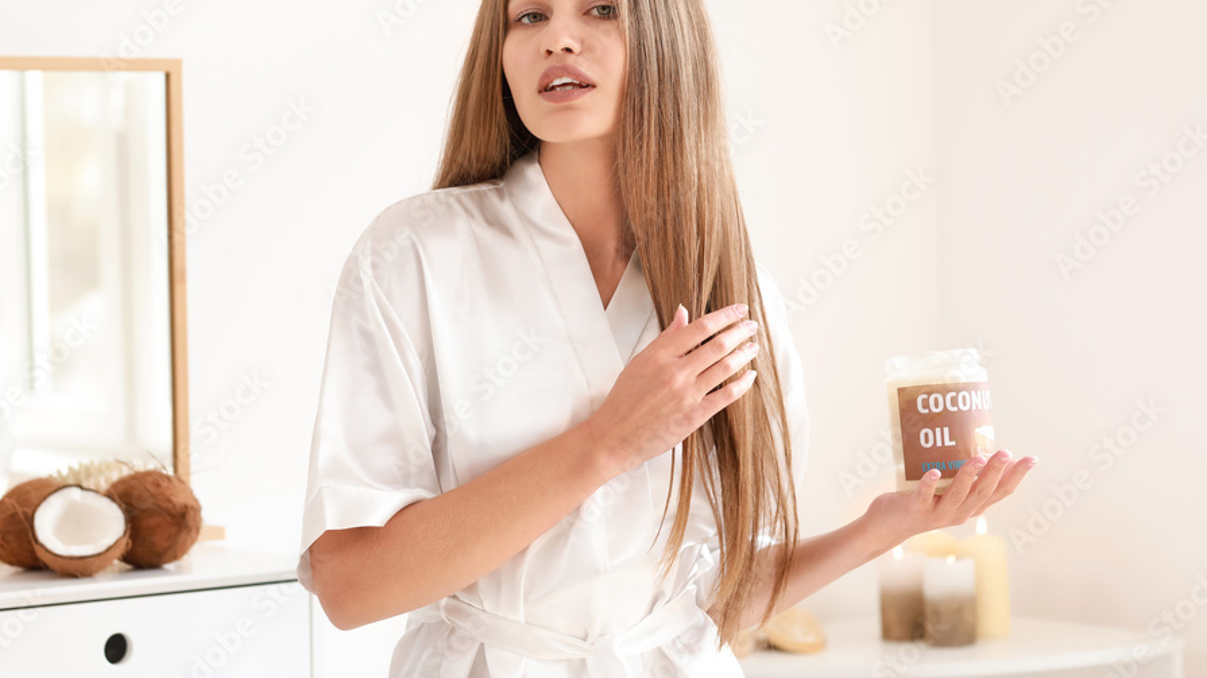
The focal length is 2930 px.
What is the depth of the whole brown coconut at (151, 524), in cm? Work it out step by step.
Opposite edges: (152, 469), (152, 568)
Physical size ≈ 9.7 cm
Size in pixels = 568 − 469 = 99 px
Distance = focal length × physical size ÷ size in pixels = 2930 × 9.7 ÷ 99 = 287.1 cm
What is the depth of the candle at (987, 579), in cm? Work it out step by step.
Opposite edges: (976, 519), (1003, 637)
Physical size ≈ 14.1 cm
Size in pixels = √((1003 − 976)² + (637 − 519)²) = 121 px
Distance = focal length × physical size ÷ size in pixels = 2930 × 14.1 ÷ 121 = 341.4 cm
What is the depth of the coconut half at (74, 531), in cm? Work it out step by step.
Opposite edges: (31, 529), (128, 529)
Physical size ≈ 9.5 cm
Size in pixels = 128 − 31 = 97 px
Distance = focal length × physical size ÷ size in pixels = 2930 × 9.5 ÷ 97 = 287.0 cm
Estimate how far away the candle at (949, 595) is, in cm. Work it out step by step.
Opposite edges: (948, 556), (952, 646)
Physical size ≈ 10.4 cm
Size in pixels = √((952 − 948)² + (646 − 556)²) = 90 px
Distance = focal length × physical size ÷ size in pixels = 2930 × 10.4 ÷ 90 = 338.6 cm
